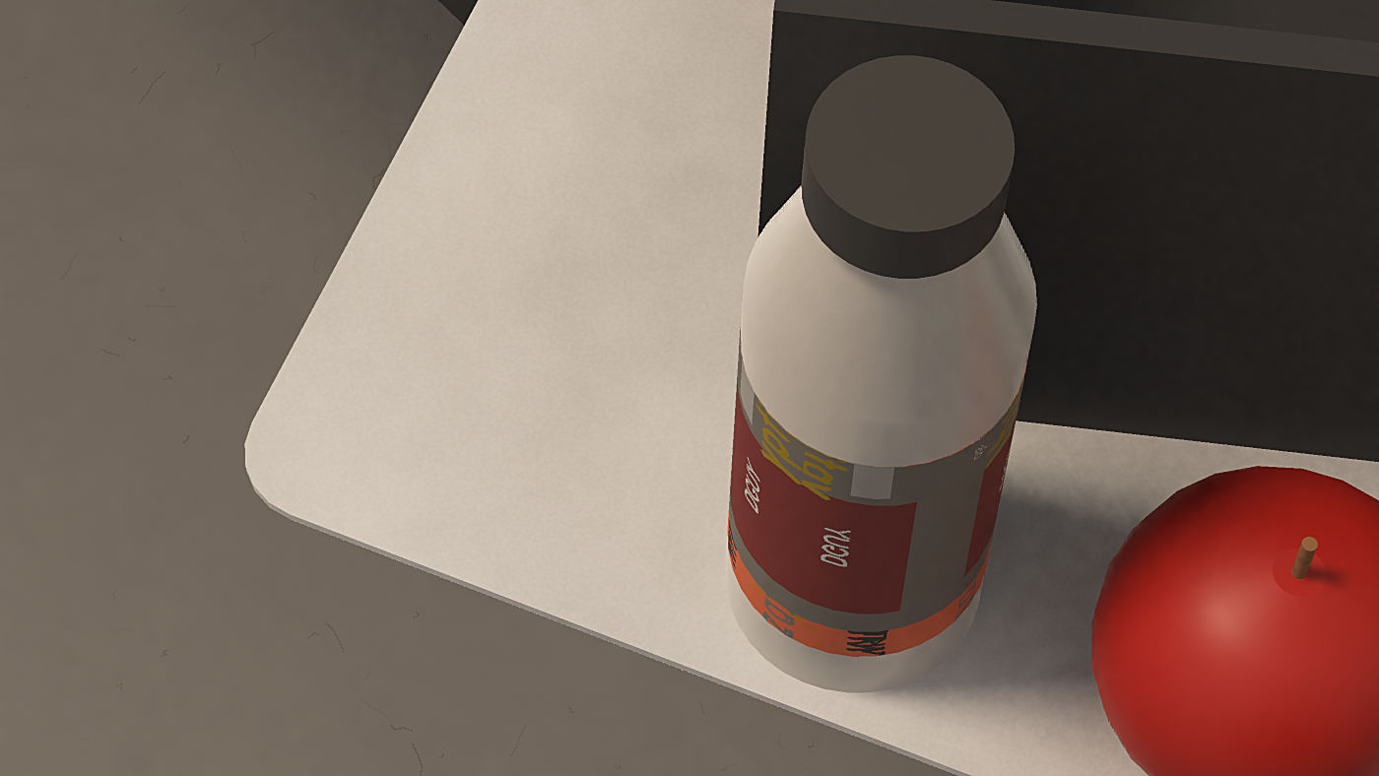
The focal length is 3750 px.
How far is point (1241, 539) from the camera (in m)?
0.604
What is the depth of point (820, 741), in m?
1.382
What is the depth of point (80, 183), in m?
1.493
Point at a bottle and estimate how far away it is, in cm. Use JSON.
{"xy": [879, 381], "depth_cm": 55.8}
